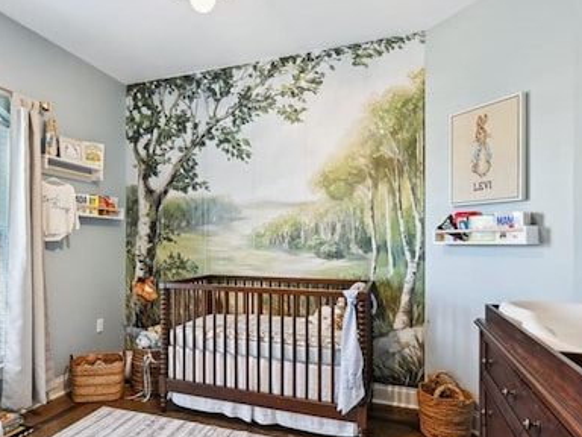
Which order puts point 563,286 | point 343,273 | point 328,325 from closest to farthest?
point 563,286 < point 328,325 < point 343,273

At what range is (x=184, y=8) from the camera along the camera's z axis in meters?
2.54

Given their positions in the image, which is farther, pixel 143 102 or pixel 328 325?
pixel 143 102

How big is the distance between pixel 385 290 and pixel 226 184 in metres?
1.55

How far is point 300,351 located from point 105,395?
5.16ft

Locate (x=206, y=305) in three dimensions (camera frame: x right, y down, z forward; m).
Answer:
(-0.63, 0.65, 2.87)

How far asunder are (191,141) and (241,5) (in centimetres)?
131

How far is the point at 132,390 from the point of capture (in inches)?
120

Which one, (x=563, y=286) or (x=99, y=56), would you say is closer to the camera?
(x=563, y=286)

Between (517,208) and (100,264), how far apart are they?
3.11 m

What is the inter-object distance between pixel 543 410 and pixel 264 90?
2866 mm

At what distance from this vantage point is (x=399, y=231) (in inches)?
119

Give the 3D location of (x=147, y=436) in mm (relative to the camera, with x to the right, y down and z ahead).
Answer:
(-877, 1326, 2277)

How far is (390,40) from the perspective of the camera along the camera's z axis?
3092 mm

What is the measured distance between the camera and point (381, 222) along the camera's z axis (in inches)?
121

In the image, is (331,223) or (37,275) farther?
(331,223)

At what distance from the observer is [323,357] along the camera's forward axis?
244cm

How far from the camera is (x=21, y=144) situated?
2472mm

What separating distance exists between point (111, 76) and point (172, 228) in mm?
1466

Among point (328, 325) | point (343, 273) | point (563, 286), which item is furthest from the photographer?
point (343, 273)

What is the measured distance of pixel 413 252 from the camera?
9.79ft

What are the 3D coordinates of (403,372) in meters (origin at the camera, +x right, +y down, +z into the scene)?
(0.79, 1.11, 2.95)

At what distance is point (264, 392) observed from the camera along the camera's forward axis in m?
2.50
